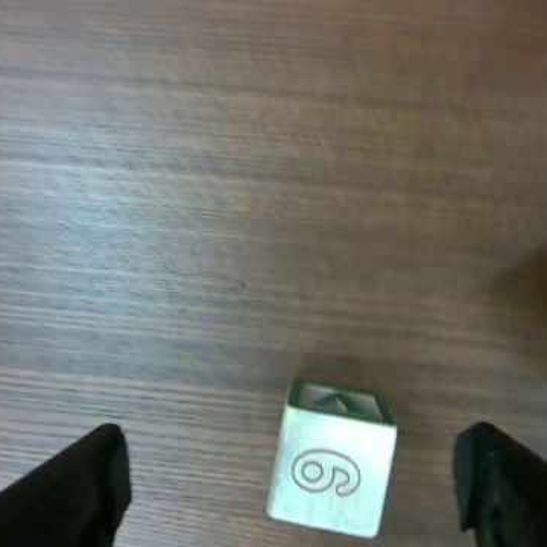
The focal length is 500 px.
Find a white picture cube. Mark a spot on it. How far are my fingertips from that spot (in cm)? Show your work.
Where the fingertips would meet: at (297, 449), depth ≈ 9.5 cm
White picture cube: at (338, 433), depth ≈ 12.9 cm
Ahead = object depth - fingertip depth = 12.9 - 9.5 = 3.4 cm
Right of the fingertips ≈ 1.0 cm
Down from the fingertips ≈ 0.8 cm
Distance = √(ahead² + right² + down²) = √(3.4² + 1.0² + 0.8²) = 3.6 cm
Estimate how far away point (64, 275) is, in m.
0.165
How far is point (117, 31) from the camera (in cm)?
16.2
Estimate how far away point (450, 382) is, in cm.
15.8
